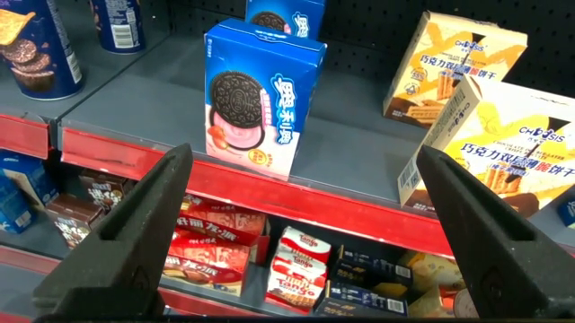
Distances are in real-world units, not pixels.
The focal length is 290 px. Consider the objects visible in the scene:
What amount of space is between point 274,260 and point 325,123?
31.2 cm

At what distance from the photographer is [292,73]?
0.801 feet

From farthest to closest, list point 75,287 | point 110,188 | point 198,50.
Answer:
point 110,188 > point 198,50 > point 75,287

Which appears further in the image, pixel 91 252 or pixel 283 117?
pixel 283 117

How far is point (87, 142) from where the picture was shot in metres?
0.33

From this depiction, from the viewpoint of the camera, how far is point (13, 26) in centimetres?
30.6

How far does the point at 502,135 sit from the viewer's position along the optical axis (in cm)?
24.7

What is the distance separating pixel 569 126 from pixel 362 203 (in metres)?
0.19

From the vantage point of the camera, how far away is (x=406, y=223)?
0.33 m

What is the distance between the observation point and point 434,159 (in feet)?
0.36

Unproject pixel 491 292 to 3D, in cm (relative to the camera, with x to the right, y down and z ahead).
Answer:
(5.6, 3.6, 7.9)

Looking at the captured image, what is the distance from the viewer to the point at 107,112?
1.168 ft

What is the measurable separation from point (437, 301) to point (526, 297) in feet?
2.00

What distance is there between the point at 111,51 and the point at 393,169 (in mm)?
457

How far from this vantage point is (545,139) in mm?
242

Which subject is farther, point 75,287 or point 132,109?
point 132,109

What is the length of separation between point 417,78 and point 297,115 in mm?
238

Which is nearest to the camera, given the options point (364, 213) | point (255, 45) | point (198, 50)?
point (255, 45)

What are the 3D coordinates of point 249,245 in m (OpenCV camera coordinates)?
(-0.083, 0.190, 0.657)

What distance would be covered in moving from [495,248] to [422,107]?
0.40 m

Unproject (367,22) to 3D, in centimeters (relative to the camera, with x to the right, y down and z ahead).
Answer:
(14.1, -24.2, 51.0)

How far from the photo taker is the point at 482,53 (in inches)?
14.78

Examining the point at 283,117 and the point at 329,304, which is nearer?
the point at 283,117
